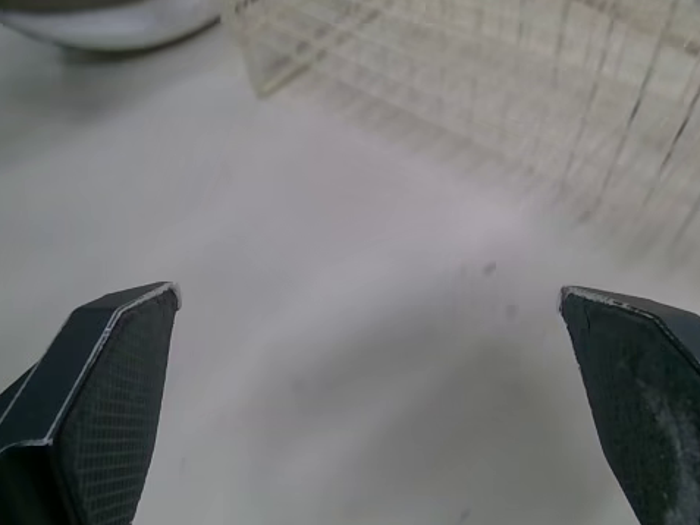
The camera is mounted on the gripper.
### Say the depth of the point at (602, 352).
8.9 cm.

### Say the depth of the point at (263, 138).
25.7 cm.

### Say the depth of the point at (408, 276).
19.9 cm.

